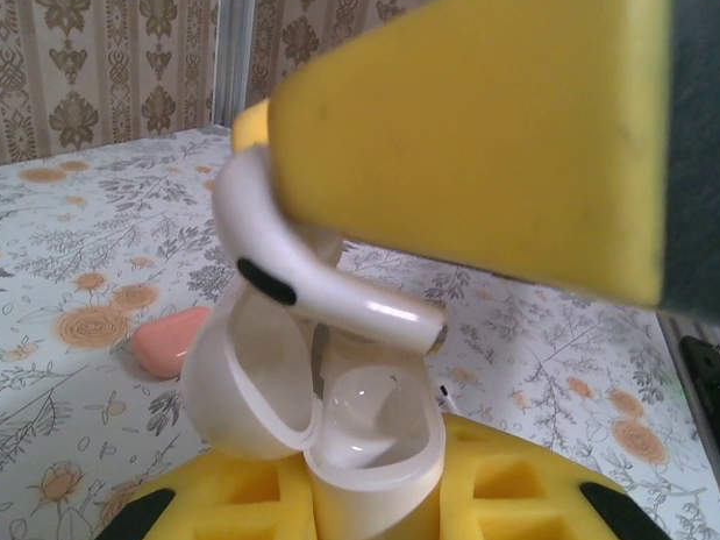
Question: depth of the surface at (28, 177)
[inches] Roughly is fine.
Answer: Approx. 19 in

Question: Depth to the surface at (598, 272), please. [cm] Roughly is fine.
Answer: Approx. 4 cm

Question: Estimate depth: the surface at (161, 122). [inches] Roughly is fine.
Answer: Approx. 28 in

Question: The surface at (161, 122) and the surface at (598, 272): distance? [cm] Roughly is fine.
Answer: Approx. 78 cm

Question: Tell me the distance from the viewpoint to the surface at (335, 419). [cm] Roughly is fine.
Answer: Approx. 7 cm

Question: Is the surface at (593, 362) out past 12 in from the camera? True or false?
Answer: True

